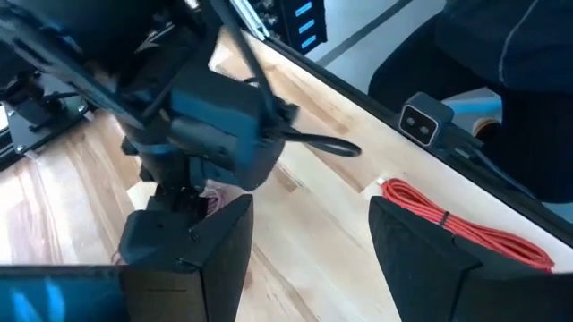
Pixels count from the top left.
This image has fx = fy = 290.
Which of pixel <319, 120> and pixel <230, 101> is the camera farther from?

Pixel <319, 120>

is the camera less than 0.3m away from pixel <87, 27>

Yes

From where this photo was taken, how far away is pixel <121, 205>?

Approximately 0.393m

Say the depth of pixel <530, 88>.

Approximately 0.594m

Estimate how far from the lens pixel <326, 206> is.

Approximately 0.335m

